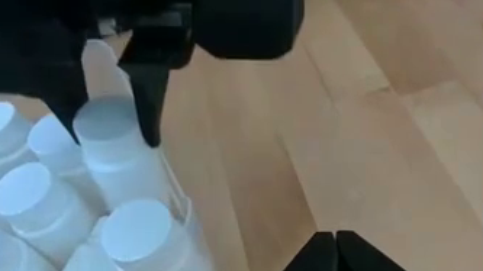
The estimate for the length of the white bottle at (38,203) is 0.057 m.
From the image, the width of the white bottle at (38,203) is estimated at 0.037 m.
